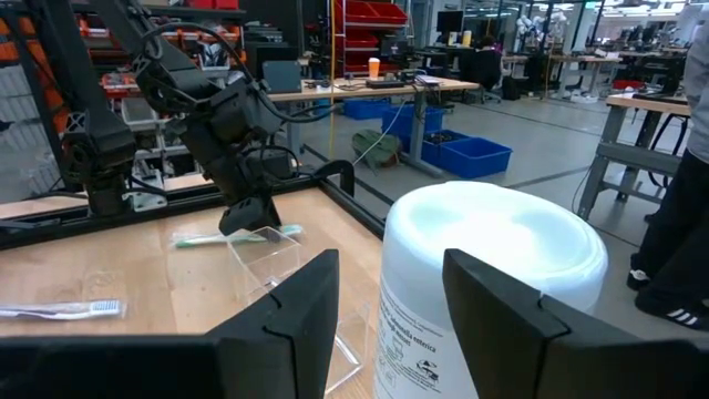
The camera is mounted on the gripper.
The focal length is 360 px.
does the spot at pixel x=594, y=207 sit further than 5.7 metres away from the lens
Answer yes or no. Answer: No.
How far away does the spot at pixel x=80, y=62 sit from the point where this was shot? Answer: 0.49 metres.
Of the spot at pixel x=471, y=43 and the spot at pixel x=253, y=111, which is a longer way from the camera? Answer: The spot at pixel x=471, y=43.
how far away is the spot at pixel x=106, y=251 from the camera in this shot Answer: 0.52 metres.
farther from camera: the spot at pixel x=415, y=102 or the spot at pixel x=512, y=16? Answer: The spot at pixel x=512, y=16.
Could you work out the distance between the spot at pixel x=80, y=62 and the spot at pixel x=415, y=102? Answer: 2.72 metres.
